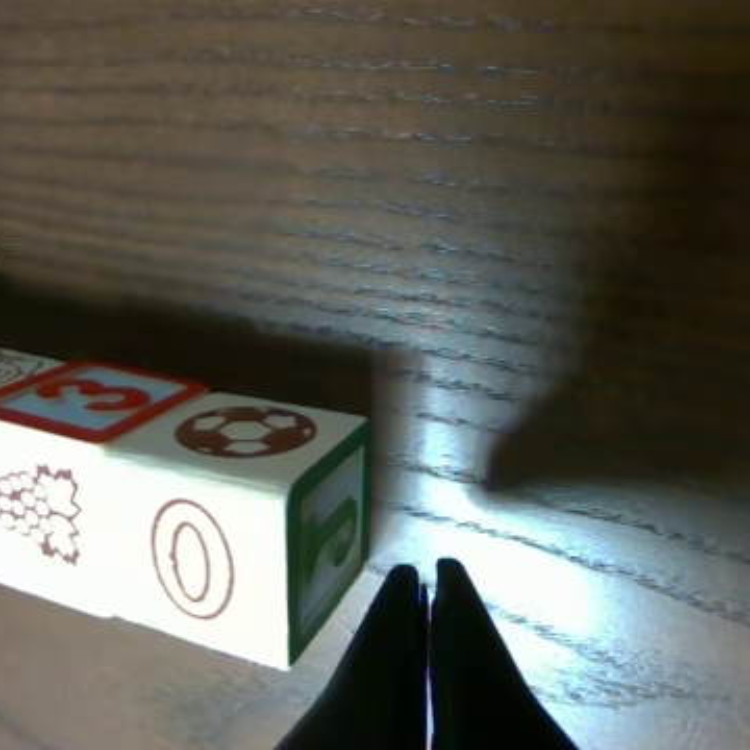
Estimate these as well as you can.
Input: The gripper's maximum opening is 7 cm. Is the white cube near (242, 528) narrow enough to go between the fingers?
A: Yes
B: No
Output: A
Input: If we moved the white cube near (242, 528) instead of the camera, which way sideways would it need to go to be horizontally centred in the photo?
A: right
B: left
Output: A
